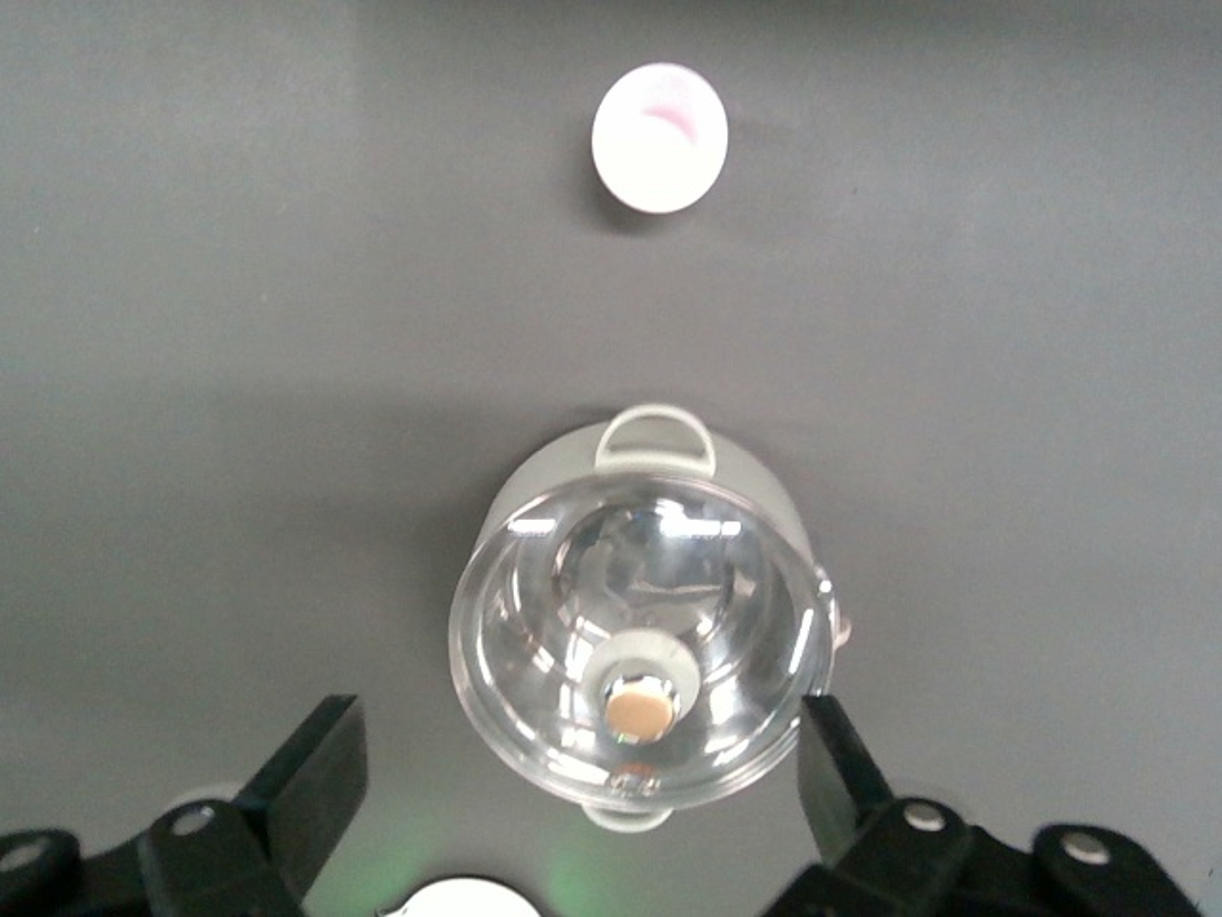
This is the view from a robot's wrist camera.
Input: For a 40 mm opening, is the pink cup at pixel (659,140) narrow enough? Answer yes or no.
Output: No.
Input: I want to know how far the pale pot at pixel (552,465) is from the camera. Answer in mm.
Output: 476
